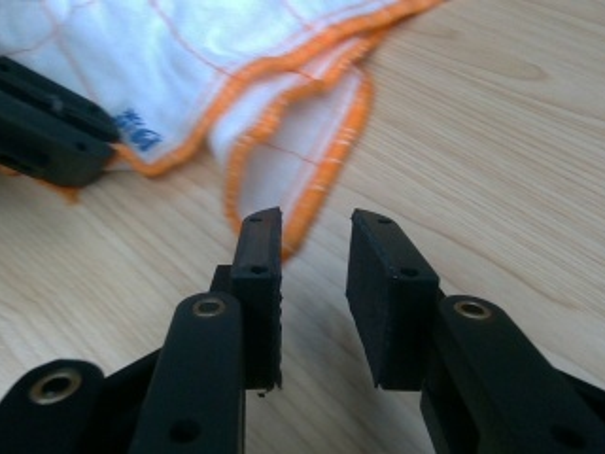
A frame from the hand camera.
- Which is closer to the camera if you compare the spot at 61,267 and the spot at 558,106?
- the spot at 61,267
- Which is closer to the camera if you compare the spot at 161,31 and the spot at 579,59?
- the spot at 161,31
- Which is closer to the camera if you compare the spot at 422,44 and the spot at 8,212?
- the spot at 8,212
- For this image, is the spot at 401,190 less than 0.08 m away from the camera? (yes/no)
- no
